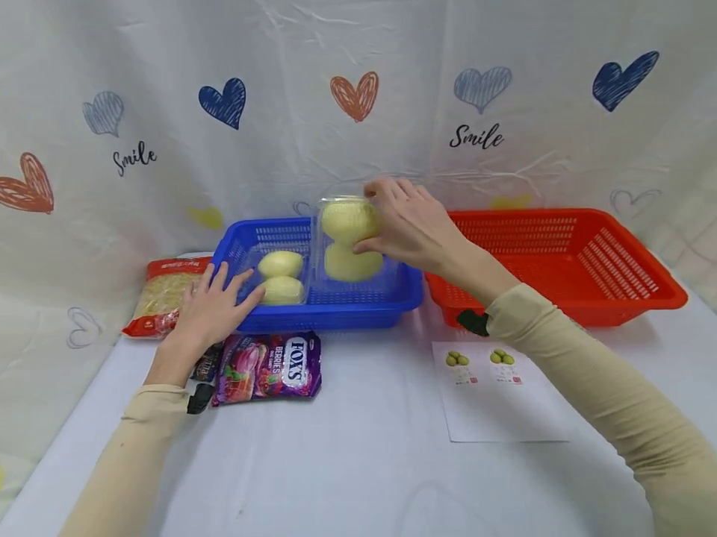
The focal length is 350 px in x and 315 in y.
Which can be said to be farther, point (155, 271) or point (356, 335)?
point (155, 271)

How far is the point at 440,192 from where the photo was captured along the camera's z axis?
2.276 feet

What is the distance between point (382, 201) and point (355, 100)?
0.872ft

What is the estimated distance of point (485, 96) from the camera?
55.7 centimetres

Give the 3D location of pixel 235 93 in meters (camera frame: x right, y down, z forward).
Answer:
(-0.200, -0.316, 0.564)

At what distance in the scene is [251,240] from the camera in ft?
2.277

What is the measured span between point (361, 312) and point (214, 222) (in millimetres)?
399

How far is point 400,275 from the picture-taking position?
0.548 m

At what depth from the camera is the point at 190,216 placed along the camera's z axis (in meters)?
0.723

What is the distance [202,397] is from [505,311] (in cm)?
38.5

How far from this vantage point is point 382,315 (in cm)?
58.0

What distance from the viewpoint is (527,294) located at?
14.00 inches

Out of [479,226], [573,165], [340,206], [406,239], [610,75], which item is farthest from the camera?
[479,226]

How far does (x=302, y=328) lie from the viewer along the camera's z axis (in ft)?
1.923

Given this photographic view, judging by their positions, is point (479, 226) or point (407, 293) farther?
point (479, 226)

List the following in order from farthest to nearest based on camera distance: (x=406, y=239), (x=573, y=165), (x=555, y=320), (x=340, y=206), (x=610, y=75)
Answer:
1. (x=573, y=165)
2. (x=610, y=75)
3. (x=340, y=206)
4. (x=406, y=239)
5. (x=555, y=320)

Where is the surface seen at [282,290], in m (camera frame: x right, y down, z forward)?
(-0.129, 0.041, 0.589)

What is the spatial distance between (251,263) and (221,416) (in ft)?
1.005

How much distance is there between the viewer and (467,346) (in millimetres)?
557

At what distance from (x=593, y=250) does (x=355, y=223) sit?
1.591 ft

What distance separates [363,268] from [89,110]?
0.478 meters

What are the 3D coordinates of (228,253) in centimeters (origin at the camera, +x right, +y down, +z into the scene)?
(-23.7, -3.0, 63.4)
